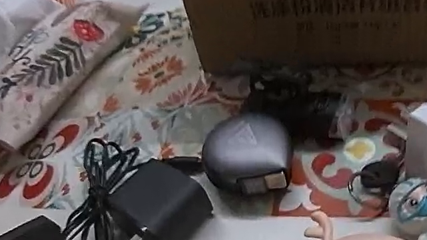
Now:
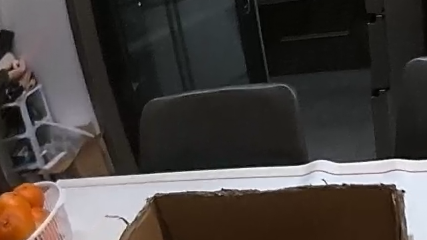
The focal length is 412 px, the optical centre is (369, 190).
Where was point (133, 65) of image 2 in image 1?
out of view
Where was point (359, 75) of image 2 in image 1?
out of view
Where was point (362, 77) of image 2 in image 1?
out of view
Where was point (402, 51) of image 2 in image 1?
out of view
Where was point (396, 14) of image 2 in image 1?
out of view
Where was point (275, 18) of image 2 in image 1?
out of view
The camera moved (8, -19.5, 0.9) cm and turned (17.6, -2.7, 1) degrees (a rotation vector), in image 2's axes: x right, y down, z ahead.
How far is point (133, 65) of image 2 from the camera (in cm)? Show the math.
Same point in image 1: out of view, so can't triangulate
Depth ≈ 153.1 cm
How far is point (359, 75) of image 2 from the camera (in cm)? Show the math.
Same point in image 1: out of view, so can't triangulate
Depth ≈ 327.4 cm
